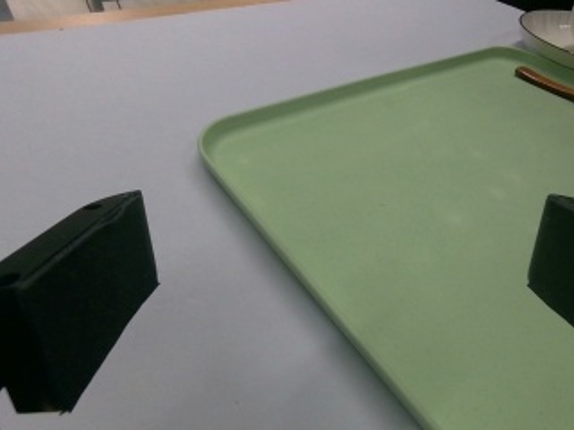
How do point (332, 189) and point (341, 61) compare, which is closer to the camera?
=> Point (332, 189)
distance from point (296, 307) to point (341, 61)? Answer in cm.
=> 28.0 centimeters
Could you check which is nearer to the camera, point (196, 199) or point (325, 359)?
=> Point (325, 359)
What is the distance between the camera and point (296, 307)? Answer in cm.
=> 17.9 centimeters
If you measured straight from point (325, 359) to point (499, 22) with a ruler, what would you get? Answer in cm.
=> 54.4 centimeters
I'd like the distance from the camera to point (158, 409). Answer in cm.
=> 14.4 centimeters
